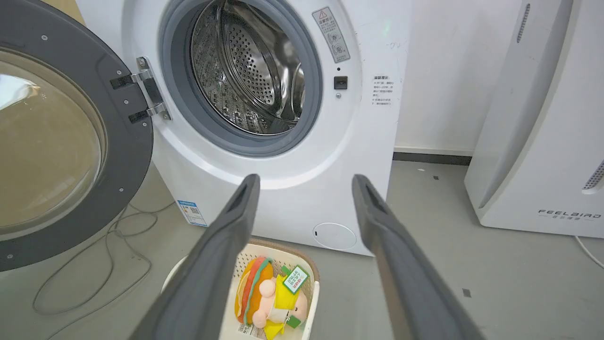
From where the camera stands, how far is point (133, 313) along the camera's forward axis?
0.584 m

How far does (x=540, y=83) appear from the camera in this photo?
0.453 metres

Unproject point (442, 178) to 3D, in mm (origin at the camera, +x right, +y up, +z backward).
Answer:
(540, -46, -875)

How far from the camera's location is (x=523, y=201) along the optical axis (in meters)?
0.579

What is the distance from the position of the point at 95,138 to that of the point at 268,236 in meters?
0.471

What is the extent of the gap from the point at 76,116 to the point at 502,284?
3.237 ft

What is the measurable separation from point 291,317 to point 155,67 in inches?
23.59

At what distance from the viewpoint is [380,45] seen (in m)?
0.329

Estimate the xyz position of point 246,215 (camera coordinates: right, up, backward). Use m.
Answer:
(-0.021, -0.019, -0.088)

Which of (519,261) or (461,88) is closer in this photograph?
(519,261)

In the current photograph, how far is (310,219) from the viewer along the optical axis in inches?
23.34

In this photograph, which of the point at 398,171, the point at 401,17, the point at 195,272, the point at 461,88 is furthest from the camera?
the point at 398,171

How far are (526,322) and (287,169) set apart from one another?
24.57 inches

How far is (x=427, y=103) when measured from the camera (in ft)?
2.715

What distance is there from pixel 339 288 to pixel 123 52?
72.3 centimetres

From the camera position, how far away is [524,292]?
0.523 meters

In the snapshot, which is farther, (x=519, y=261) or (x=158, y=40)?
(x=519, y=261)

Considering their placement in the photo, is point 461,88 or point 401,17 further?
point 461,88

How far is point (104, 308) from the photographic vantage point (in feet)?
1.975

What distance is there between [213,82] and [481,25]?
795 mm

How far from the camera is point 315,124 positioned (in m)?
0.456

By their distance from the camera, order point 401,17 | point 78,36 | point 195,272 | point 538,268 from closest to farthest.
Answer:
1. point 195,272
2. point 401,17
3. point 78,36
4. point 538,268

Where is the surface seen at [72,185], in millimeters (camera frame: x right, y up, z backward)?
(-440, -36, -433)
